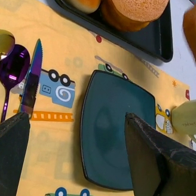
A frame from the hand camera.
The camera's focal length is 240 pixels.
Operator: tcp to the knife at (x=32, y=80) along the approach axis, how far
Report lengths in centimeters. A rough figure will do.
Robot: 13 cm along the approach axis.
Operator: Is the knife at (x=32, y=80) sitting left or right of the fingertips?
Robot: Left, that's it.
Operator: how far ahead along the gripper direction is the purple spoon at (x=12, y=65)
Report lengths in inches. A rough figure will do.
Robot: 5 in along the approach axis.
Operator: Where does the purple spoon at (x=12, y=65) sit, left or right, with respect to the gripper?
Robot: Should be left.
